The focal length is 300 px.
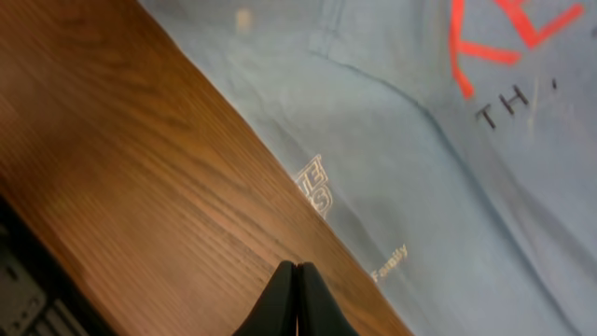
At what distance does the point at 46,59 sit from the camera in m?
0.285

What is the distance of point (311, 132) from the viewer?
0.722 feet

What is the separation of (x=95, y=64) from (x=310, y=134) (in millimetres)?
209

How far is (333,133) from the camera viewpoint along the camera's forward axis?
0.709 ft

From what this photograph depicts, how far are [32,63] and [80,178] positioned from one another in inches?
4.79

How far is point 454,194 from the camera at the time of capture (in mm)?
197

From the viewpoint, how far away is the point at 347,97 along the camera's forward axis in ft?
0.694

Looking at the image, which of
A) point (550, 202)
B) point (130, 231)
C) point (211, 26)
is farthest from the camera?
point (130, 231)

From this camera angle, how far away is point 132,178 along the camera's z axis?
0.270 m

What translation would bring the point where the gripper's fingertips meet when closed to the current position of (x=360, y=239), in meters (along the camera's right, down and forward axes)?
(0.047, 0.017, 0.122)

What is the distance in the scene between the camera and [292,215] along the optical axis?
0.233 metres

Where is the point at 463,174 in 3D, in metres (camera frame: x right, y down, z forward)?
(0.109, 0.005, 0.195)

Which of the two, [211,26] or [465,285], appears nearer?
[465,285]

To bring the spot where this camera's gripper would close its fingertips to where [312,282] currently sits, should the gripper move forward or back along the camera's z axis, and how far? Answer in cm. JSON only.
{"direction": "back", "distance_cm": 1.8}

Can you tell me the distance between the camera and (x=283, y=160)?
22.7 cm

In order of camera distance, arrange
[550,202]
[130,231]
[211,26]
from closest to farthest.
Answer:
[550,202], [211,26], [130,231]

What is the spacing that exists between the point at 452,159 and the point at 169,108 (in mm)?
221

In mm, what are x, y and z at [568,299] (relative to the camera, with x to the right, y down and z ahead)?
(167, 81, 184)

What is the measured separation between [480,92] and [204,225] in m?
0.226

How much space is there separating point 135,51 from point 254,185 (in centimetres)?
15.6

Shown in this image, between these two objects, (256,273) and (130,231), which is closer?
(256,273)

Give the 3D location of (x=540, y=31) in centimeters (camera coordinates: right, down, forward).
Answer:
(14.7, -8.1, 18.0)

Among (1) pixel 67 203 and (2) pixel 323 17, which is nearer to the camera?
(2) pixel 323 17

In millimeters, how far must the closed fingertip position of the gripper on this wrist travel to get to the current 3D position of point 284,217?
140

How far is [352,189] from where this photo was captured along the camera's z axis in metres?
0.216

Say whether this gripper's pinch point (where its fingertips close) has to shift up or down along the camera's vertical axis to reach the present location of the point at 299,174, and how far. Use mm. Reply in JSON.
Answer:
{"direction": "up", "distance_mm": 29}

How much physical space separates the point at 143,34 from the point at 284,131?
152mm
